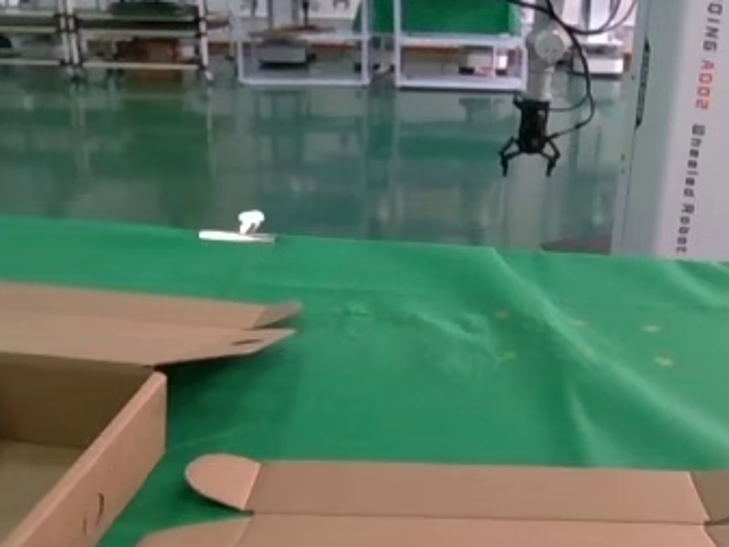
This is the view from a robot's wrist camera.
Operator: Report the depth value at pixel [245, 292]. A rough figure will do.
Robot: 27 inches
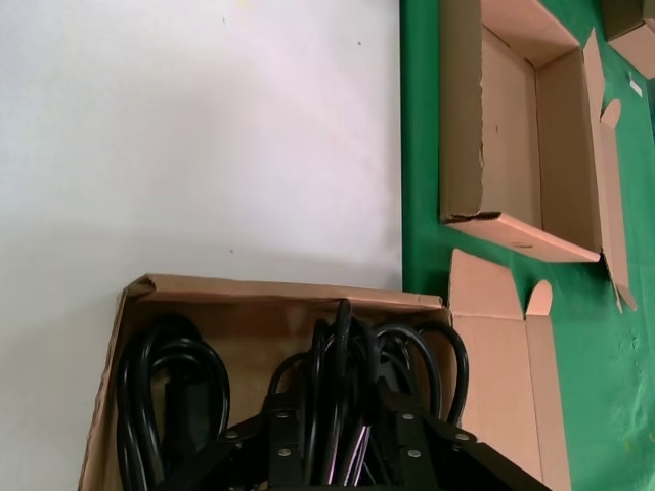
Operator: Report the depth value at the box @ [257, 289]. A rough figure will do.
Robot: 7 inches
